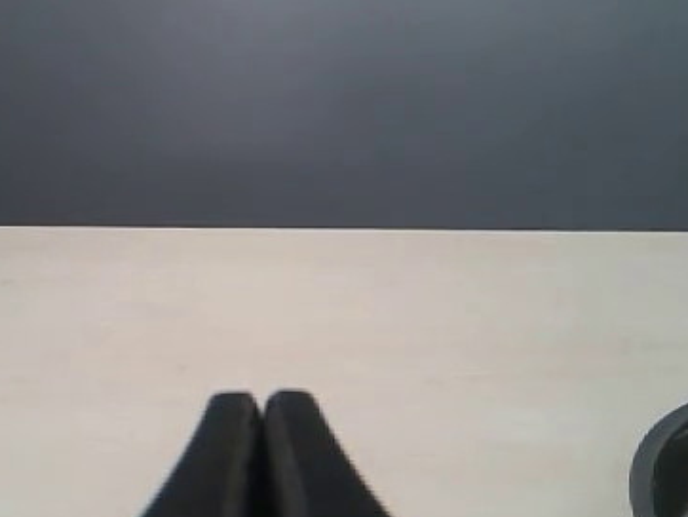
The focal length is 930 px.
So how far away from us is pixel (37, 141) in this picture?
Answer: Close to 94.7 centimetres.
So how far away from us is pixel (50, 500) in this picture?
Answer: Close to 43.4 centimetres.
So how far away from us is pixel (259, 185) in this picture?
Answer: Close to 99.1 centimetres.
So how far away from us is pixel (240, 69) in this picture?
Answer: Close to 93.2 centimetres.
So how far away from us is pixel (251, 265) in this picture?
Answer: Close to 67.3 centimetres.
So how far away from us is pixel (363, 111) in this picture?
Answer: Close to 96.4 centimetres.
